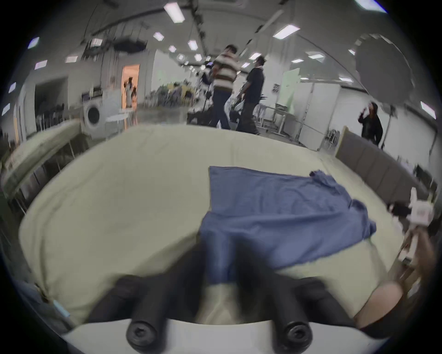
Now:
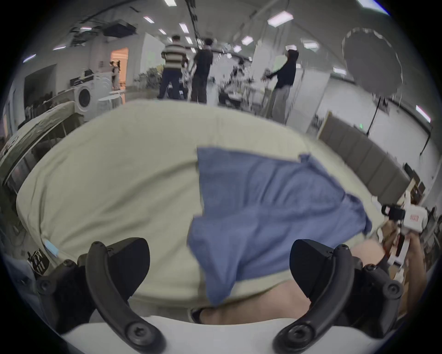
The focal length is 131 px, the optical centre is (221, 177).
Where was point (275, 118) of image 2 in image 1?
[288, 135]
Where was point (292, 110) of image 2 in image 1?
[304, 125]
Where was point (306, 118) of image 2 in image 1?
[319, 132]
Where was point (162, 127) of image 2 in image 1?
[166, 165]
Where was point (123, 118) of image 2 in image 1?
[125, 148]
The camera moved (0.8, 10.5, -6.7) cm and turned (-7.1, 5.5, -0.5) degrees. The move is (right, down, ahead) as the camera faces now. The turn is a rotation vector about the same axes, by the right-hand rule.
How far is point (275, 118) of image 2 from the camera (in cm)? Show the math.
Match in image 1: (288, 135)
Lens distortion: too large to triangulate
Depth ≈ 385.1 cm
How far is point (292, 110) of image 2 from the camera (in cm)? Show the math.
Match in image 1: (304, 125)
Lens distortion: too large to triangulate
Depth ≈ 299.3 cm
